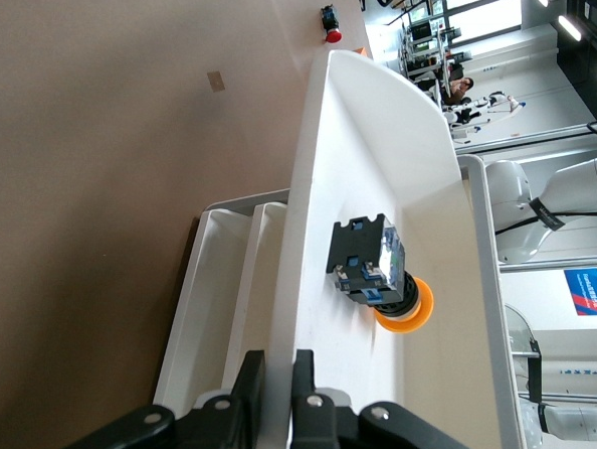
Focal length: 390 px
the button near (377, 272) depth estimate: 19.6 cm
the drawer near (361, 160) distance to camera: 27.7 cm
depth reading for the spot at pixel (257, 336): 34.2 cm
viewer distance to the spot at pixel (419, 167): 30.9 cm
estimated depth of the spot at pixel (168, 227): 38.4 cm
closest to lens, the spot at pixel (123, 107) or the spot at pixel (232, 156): the spot at pixel (123, 107)
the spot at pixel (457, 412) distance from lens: 25.5 cm
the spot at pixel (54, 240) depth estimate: 27.9 cm
